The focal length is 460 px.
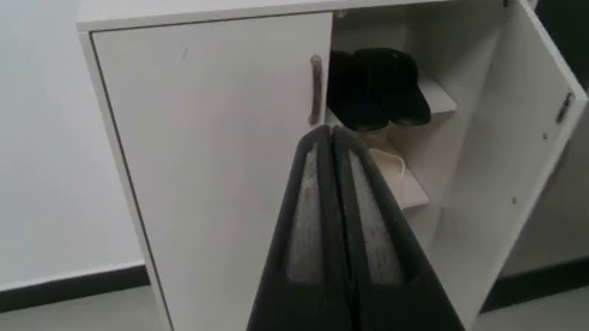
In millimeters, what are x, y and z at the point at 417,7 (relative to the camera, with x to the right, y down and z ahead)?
(182, -233, 682)

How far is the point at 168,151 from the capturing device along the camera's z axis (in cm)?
46.1

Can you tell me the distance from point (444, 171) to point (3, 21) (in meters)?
0.624

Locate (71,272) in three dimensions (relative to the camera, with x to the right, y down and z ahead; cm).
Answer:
(-43.0, 20.6, 88.7)

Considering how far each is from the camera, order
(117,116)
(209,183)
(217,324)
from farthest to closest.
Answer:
(217,324)
(209,183)
(117,116)

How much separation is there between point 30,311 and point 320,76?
2.625 feet

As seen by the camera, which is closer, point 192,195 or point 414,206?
point 192,195

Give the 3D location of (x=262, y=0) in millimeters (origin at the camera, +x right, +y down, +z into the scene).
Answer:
(-27, -141, 395)

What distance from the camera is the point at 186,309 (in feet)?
2.116

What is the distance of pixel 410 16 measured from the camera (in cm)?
71.2

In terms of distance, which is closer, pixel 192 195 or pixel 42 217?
pixel 192 195

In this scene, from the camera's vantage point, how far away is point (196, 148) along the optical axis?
18.52 inches

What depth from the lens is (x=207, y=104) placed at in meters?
0.441

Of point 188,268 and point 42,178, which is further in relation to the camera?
point 42,178

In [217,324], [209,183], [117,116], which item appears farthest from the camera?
[217,324]

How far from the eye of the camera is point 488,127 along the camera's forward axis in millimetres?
570

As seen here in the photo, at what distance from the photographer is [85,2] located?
1.267 feet

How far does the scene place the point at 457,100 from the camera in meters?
0.618

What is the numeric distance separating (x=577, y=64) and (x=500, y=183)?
183mm

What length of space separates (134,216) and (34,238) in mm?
419

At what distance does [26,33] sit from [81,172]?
0.239 metres

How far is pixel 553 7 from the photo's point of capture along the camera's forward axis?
1.982 feet

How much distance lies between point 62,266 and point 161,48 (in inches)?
25.53
